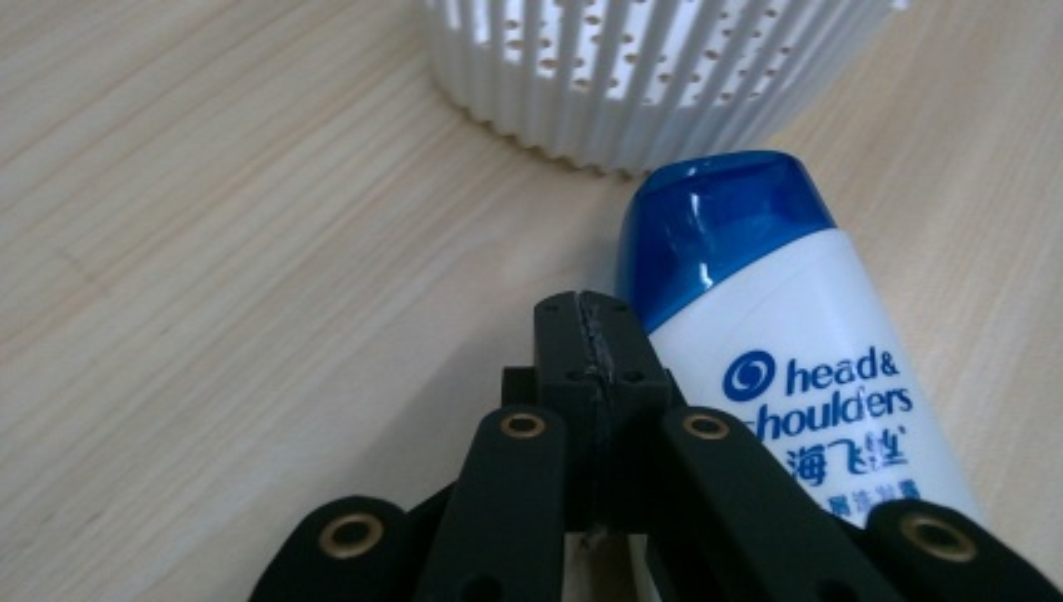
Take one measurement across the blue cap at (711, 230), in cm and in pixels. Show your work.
True size ≈ 2.4 cm
Edges: (674, 166), (734, 271)
Size in the image = √((734 − 674)² + (271 − 166)²) = 121 px
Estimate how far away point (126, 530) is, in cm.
10.7
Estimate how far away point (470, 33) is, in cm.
11.8
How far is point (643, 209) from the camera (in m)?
0.102
